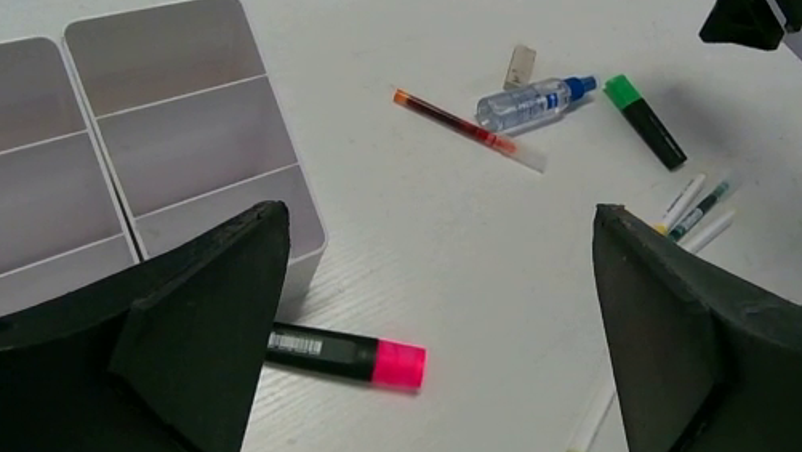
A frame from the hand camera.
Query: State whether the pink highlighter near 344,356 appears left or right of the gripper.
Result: left
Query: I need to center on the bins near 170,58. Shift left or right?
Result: left
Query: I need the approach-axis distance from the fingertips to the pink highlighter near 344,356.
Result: approx. 6.3 centimeters
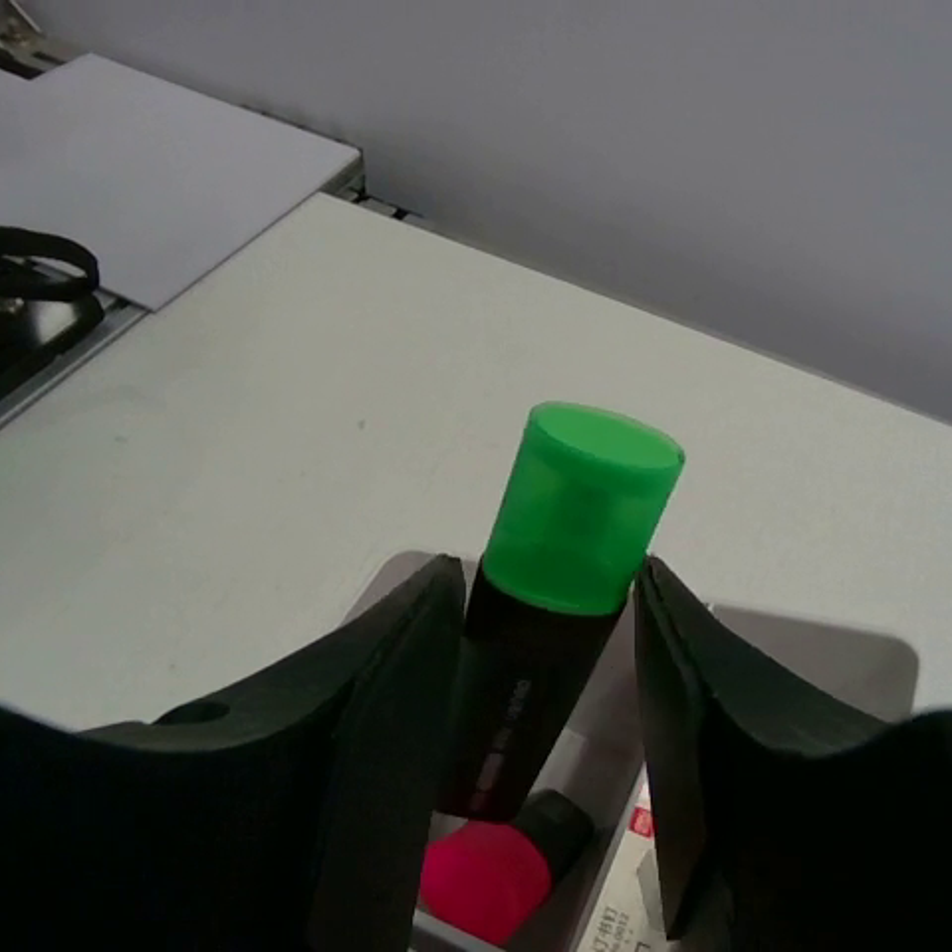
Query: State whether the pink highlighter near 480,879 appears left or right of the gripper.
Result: left
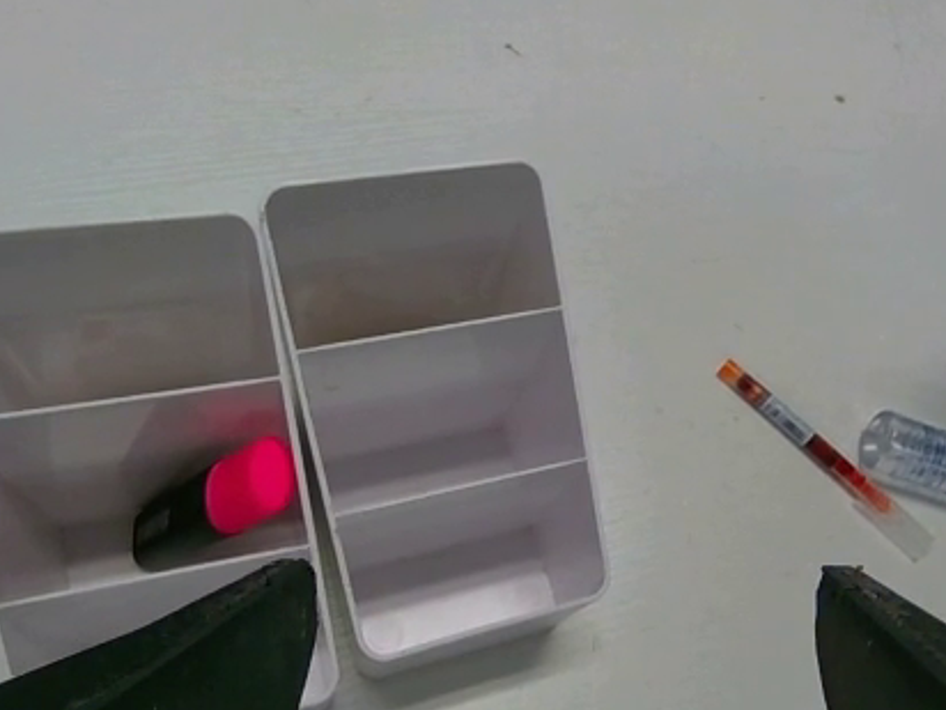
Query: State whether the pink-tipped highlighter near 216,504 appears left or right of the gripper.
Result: left
